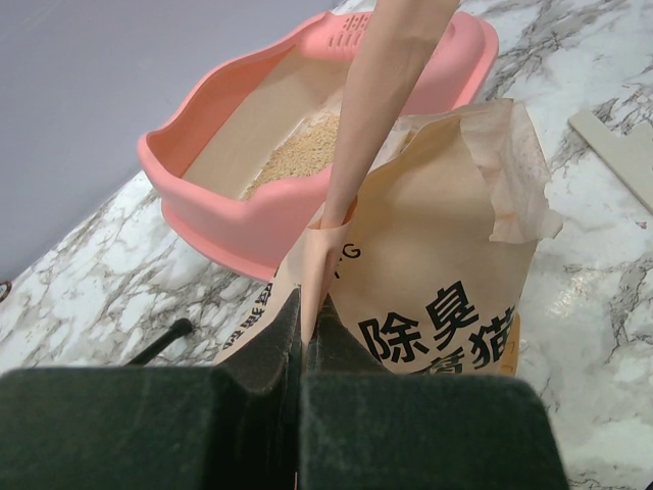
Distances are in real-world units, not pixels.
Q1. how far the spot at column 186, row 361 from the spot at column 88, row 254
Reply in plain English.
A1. The spot at column 186, row 361 and the spot at column 88, row 254 sit about 29 cm from each other.

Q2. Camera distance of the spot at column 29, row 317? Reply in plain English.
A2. The spot at column 29, row 317 sits 58 cm from the camera.

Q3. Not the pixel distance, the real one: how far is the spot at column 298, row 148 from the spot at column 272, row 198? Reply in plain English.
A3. Measured point to point, the spot at column 298, row 148 and the spot at column 272, row 198 are 27 cm apart.

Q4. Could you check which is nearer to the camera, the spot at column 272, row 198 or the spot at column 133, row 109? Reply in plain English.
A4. Looking at the spot at column 272, row 198 and the spot at column 133, row 109, what sits nearer the lens is the spot at column 272, row 198.

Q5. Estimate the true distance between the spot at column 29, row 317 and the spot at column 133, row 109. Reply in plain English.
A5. The spot at column 29, row 317 and the spot at column 133, row 109 are 35 cm apart.

